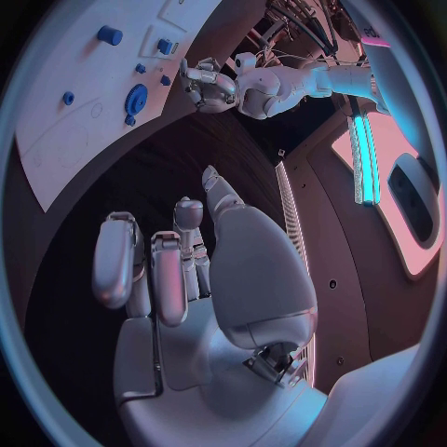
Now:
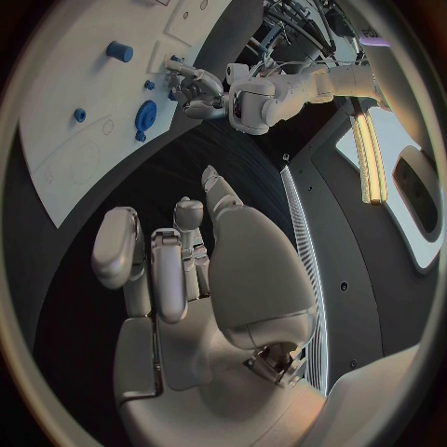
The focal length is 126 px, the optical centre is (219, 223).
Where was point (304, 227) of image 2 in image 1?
[296, 223]
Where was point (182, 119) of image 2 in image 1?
[175, 105]
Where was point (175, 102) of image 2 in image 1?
[168, 87]
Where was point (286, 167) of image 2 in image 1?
[281, 162]
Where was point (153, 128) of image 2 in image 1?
[143, 113]
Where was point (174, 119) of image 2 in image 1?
[166, 104]
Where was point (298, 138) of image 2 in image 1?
[294, 135]
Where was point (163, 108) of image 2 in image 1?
[154, 92]
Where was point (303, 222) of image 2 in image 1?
[295, 218]
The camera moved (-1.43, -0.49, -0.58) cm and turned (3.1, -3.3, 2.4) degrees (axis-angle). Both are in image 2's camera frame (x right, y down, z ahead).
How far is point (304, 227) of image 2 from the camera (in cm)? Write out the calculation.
Match in image 1: (296, 223)
Lens distortion: too large to triangulate
Depth by eye ≈ 154.6 cm
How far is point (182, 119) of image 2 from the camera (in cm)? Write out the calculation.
Match in image 1: (175, 105)
Lens distortion: too large to triangulate
Depth by eye ≈ 43.2 cm
